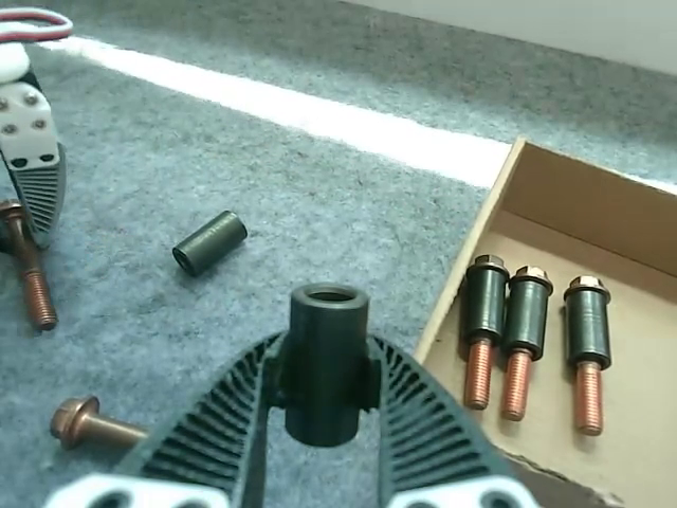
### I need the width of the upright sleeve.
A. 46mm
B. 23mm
B

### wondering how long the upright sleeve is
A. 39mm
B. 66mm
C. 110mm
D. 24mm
A

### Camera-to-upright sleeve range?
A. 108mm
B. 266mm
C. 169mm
A

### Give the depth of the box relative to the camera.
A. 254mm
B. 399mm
A

